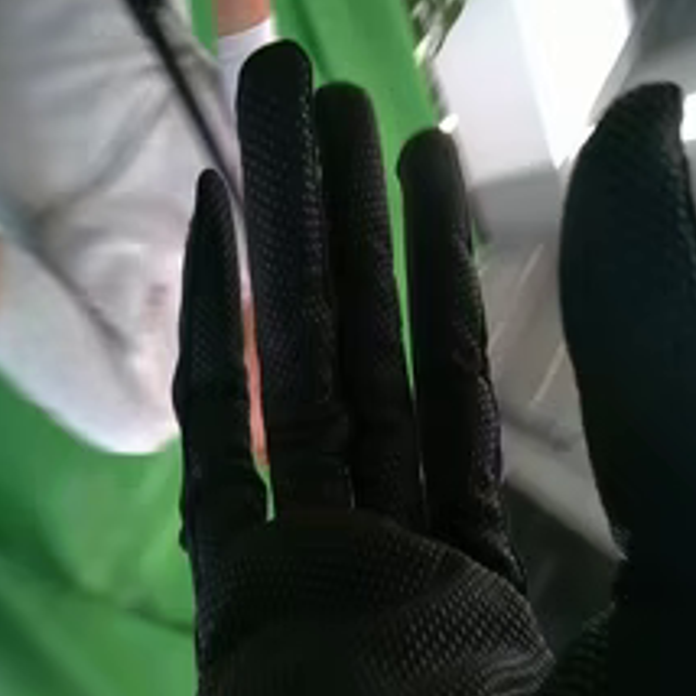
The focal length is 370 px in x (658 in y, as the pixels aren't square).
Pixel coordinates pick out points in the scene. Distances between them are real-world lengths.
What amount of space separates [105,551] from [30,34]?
3.027 ft

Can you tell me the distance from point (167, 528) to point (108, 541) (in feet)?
0.540

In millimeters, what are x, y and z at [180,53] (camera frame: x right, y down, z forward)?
(-168, -166, 367)

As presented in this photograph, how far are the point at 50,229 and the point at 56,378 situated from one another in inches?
5.22

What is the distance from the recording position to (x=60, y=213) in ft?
1.895

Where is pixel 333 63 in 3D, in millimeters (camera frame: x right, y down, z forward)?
(-53, -587, 1341)

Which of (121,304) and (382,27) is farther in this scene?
(382,27)

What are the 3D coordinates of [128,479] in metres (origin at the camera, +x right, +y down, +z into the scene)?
(-0.691, 0.233, 1.158)

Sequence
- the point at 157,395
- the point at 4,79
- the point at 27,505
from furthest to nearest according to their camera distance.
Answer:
the point at 27,505
the point at 157,395
the point at 4,79

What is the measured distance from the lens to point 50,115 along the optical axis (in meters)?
0.540

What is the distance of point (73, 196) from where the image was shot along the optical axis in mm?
580

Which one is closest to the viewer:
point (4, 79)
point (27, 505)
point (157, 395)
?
point (4, 79)

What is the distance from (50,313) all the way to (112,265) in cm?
9.3

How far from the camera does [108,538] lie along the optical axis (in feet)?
3.740

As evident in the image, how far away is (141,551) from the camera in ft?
3.903

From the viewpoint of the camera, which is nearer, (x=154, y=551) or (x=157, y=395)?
(x=157, y=395)

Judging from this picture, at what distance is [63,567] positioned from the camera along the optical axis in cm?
108.3

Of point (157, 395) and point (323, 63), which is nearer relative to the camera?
point (157, 395)

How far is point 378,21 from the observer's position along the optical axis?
51.90 inches

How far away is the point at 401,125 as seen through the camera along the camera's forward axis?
1402mm

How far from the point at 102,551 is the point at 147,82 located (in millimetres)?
909

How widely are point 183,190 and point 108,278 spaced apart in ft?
0.486

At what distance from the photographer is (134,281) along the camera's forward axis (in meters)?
0.628
